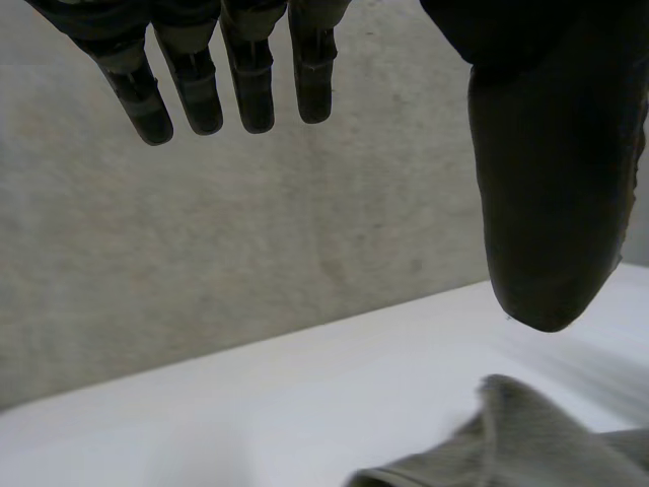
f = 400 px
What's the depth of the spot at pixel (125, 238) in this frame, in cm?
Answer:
64.5 cm
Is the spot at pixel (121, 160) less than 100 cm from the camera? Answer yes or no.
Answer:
Yes
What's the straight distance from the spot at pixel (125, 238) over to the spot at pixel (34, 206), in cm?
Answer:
13.4 cm
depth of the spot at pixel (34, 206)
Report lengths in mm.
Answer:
602 mm
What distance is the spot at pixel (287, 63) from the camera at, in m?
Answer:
0.674 m
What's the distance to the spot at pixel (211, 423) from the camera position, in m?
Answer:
0.508 m
